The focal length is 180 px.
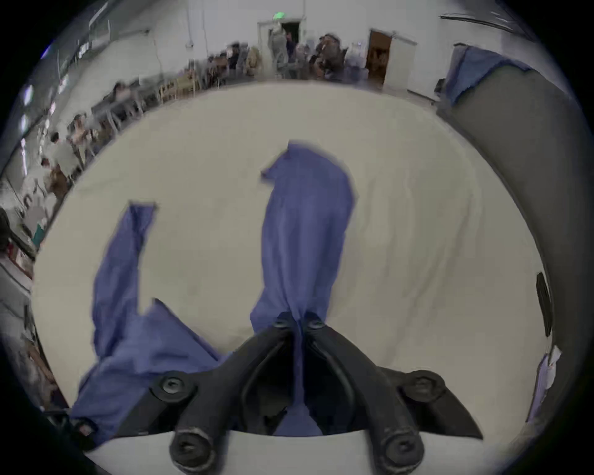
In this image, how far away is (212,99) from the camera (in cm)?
62.0

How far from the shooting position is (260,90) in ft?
2.039

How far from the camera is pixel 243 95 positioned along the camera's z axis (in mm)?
607

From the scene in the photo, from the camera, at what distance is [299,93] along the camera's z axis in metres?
0.581
